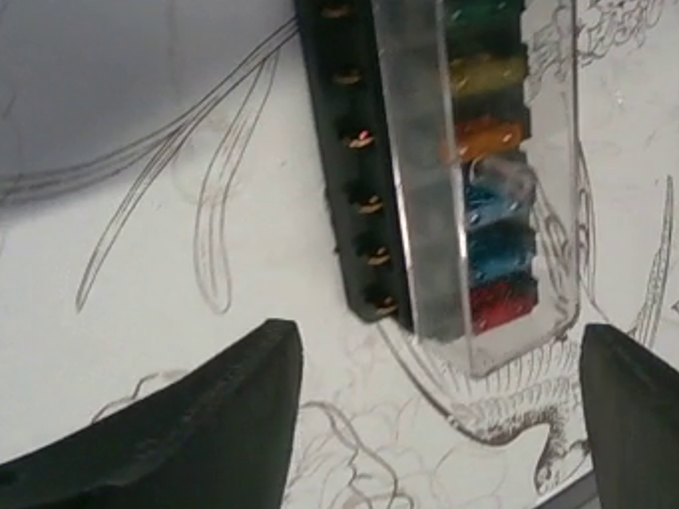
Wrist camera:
Please estimate how far point (x=14, y=313) lies from point (x=472, y=86). In cm, please. Number only.
11.2
Please estimate how far point (x=10, y=327) lies from point (x=216, y=152). In cm, please. Number only.
5.9
Please estimate how far point (x=32, y=134) lies from point (x=423, y=452). In cm, please. Number only.
15.4
Is the distance from the camera to point (x=472, y=86) greater than the distance to point (x=560, y=269)?
No
does point (x=10, y=327) sit closer to the lens than point (x=423, y=452) does
Yes
How far is point (x=14, y=313) from me, looking through this camera in cm? Number only.
18.2
